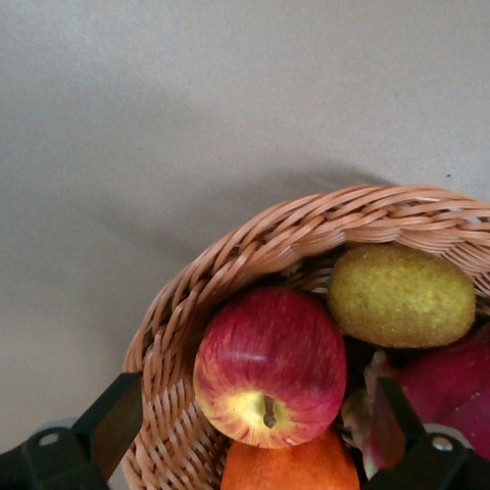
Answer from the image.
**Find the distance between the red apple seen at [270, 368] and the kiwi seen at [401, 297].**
Somewhere around 63 mm.

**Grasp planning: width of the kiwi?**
46 mm or so.

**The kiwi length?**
Estimated 65 mm.

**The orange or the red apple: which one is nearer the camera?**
It's the red apple.

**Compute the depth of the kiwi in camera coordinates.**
Close to 168 mm.

